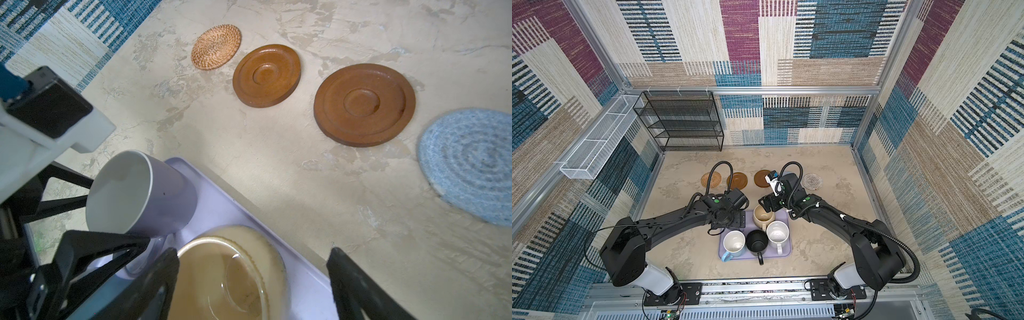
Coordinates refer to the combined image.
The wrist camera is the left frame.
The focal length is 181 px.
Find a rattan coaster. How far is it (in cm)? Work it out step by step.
Location: (216, 47)
Endpoints: (193, 63), (239, 30)
Apparent size = √((239 − 193)² + (63 − 30)²) = 57 px
True size ≈ 10.9 cm
Depth = focal length × true size ÷ apparent size = 181 × 10.9 ÷ 57 = 34.6 cm
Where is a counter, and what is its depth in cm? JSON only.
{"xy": [276, 180], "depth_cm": 23.2}
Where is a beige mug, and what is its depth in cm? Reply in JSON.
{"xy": [229, 276], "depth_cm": 19.9}
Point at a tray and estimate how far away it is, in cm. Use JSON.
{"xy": [211, 199], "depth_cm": 24.7}
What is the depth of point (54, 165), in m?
0.174
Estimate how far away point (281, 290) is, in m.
0.133
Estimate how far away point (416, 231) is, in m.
0.174
